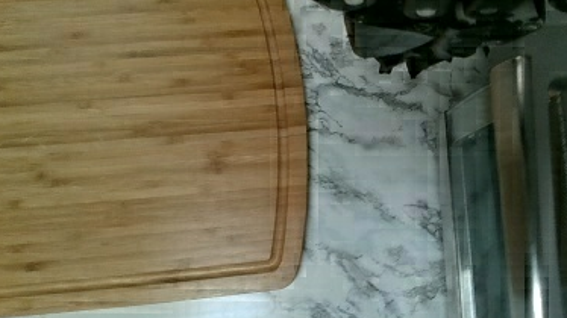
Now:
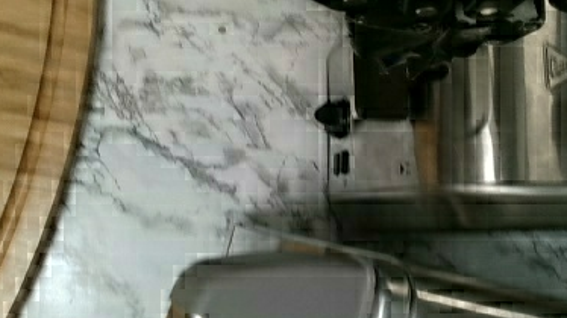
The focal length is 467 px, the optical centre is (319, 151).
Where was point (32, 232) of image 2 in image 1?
[300, 166]
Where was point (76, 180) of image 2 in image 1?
[312, 128]
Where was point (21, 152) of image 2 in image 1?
[275, 114]
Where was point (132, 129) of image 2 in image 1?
[335, 83]
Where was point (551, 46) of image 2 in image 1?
out of view
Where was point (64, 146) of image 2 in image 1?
[298, 102]
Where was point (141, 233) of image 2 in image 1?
[367, 155]
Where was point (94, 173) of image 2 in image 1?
[321, 120]
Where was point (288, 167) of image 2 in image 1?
[456, 79]
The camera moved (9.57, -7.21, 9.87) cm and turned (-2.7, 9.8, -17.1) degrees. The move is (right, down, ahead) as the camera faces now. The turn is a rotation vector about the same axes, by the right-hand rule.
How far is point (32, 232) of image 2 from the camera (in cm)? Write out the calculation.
Same point in image 1: (300, 166)
Lens distortion: small
Corrected for the turn = (300, 166) rotated by (2.7, -9.8, 17.1) degrees = (219, 126)
Shift in x = 219 - 32 = 187 px
Pixels from centre = 219 - 319 = -100 px
Depth = (focal length × move right - pixels from centre × move ahead) / shift = (467 × 9.57 - (-100) × 9.87) / 187 = (4469.19 - (-987)) / 187 = 5456.19 / 187 = 29.2 cm
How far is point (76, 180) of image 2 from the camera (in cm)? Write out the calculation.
Same point in image 1: (312, 128)
Lens distortion: small
Corrected for the turn = (312, 128) rotated by (2.7, -9.8, 17.1) degrees = (243, 93)
Shift in x = 243 - 76 = 167 px
Pixels from centre = 243 - 319 = -76 px
Depth = (focal length × move right - pixels from centre × move ahead) / shift = (467 × 9.57 - (-76) × 9.87) / 167 = (4469.19 - (-750.12)) / 167 = 5219.31 / 167 = 31.3 cm
